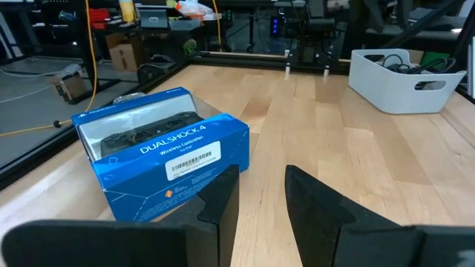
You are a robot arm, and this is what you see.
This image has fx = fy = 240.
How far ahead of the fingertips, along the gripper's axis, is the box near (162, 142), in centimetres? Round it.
15
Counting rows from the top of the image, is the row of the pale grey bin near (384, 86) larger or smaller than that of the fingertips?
Smaller
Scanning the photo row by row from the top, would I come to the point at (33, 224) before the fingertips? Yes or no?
No
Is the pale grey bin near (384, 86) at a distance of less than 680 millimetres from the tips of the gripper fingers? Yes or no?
Yes
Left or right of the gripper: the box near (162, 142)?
left
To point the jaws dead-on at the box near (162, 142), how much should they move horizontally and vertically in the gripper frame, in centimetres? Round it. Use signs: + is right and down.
(-10, 4)
